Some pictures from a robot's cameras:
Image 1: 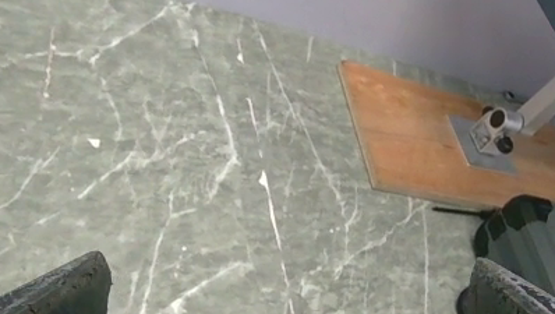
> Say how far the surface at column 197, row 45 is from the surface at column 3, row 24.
8.5 in
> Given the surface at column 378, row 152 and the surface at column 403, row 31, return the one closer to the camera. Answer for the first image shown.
the surface at column 378, row 152
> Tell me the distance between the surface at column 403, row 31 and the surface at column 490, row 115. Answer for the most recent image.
7.1 in
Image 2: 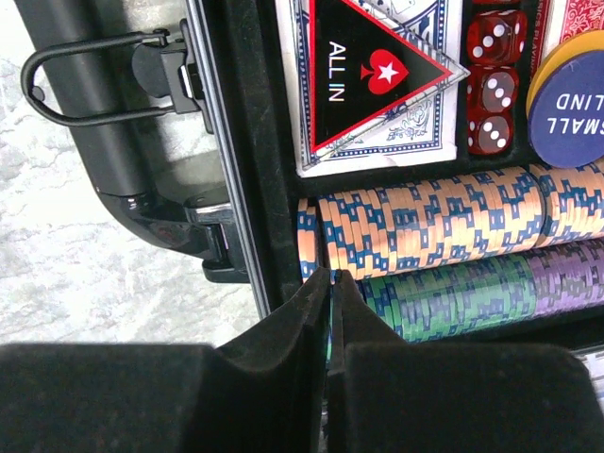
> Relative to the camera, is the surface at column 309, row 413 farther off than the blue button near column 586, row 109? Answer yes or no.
no
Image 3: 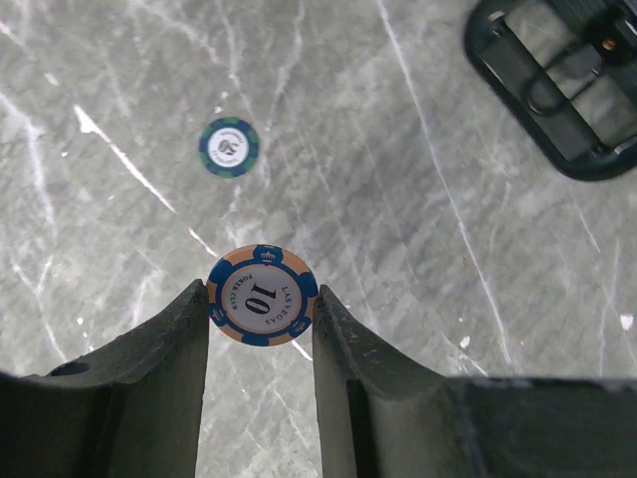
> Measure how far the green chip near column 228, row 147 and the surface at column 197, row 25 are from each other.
3.4 in
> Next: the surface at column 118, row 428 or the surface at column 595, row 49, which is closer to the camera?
the surface at column 118, row 428
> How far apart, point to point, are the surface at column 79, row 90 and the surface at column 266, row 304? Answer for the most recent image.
9.2 in
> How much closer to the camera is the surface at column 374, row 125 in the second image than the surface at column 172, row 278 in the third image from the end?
14.8 in
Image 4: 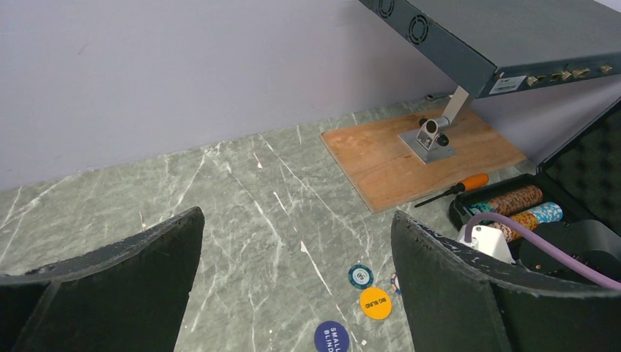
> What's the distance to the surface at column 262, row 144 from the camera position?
26.1 in
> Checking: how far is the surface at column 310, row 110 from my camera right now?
27.8 in
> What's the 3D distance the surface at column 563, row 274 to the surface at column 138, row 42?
22.8 in
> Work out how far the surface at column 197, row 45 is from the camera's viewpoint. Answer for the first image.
29.7 in
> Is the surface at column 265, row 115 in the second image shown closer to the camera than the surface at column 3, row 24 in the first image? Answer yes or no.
yes
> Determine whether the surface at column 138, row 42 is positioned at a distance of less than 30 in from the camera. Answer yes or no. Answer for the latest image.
yes
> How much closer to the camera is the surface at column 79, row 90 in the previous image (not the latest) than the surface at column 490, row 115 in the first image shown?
22.5 in
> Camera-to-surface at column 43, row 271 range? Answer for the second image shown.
8.2 in
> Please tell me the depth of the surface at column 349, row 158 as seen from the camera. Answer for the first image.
29.4 in
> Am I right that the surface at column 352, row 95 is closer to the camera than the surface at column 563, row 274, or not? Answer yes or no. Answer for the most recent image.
no
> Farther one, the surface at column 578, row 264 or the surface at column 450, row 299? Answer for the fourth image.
the surface at column 578, row 264
